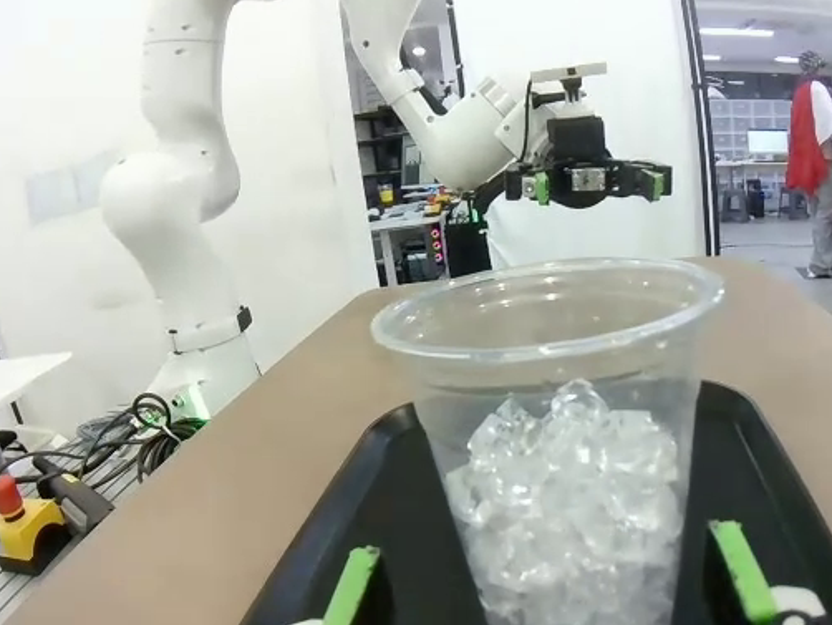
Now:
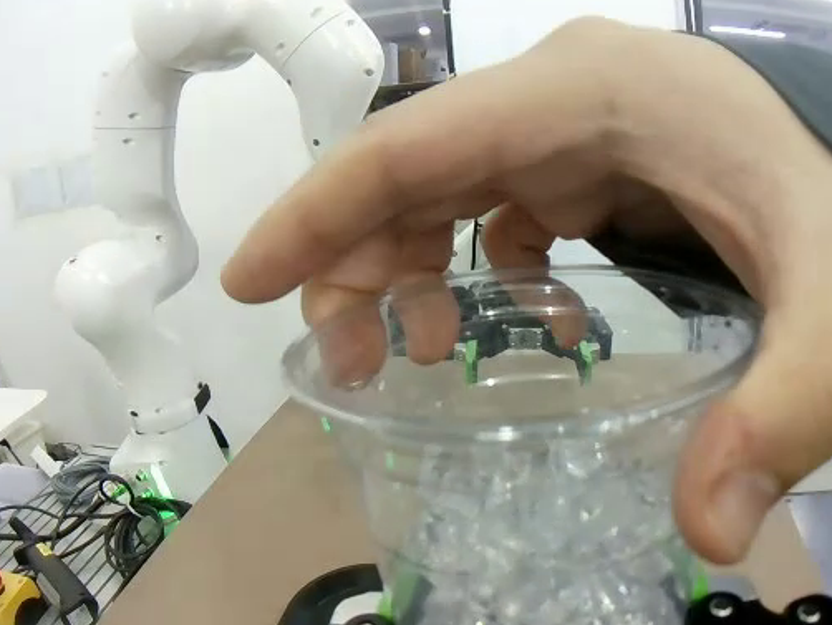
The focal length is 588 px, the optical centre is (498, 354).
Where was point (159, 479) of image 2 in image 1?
[198, 401]
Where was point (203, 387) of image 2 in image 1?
[244, 309]
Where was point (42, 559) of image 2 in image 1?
[68, 486]
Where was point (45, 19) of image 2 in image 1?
[57, 25]
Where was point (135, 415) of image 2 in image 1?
[174, 333]
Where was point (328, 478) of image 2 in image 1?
[388, 354]
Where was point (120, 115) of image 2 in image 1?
[173, 27]
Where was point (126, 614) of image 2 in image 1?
[170, 476]
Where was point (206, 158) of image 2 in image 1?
hidden
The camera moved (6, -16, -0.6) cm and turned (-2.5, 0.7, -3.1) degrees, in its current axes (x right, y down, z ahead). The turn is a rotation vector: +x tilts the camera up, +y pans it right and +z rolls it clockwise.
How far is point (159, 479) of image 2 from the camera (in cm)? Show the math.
Same point in image 1: (198, 401)
Lens distortion: too large to triangulate
Estimated depth ~ 69.8 cm
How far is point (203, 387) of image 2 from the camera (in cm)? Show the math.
Same point in image 1: (244, 309)
Lens distortion: too large to triangulate
Estimated depth ~ 75.3 cm
